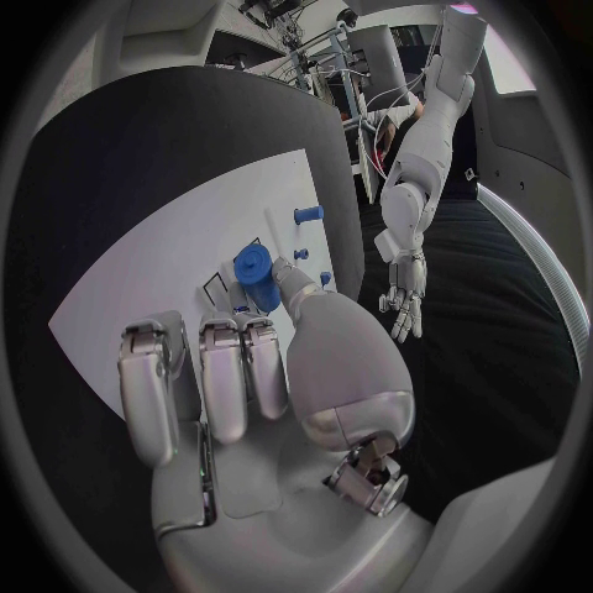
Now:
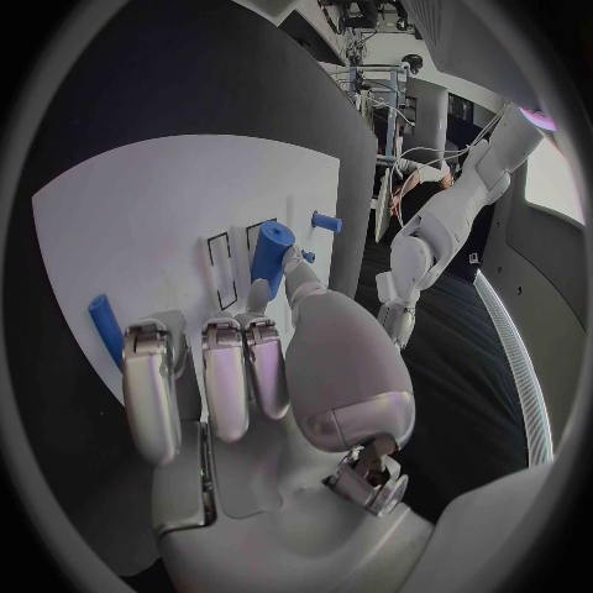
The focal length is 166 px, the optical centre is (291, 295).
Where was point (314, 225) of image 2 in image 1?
[298, 222]
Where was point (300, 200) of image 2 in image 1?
[278, 207]
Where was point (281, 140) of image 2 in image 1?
[241, 164]
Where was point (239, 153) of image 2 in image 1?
[207, 199]
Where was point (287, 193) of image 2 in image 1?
[262, 208]
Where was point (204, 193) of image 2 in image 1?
[188, 249]
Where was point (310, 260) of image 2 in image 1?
[304, 256]
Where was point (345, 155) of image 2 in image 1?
[309, 140]
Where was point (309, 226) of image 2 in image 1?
[294, 226]
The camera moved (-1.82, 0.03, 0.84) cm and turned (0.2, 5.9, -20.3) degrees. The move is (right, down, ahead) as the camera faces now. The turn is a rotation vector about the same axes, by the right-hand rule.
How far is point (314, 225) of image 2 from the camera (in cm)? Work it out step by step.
In image 1: (298, 222)
Lens distortion: too large to triangulate
Estimated depth ≈ 24.5 cm
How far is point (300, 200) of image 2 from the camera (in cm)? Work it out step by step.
In image 1: (278, 207)
Lens distortion: too large to triangulate
Estimated depth ≈ 21.3 cm
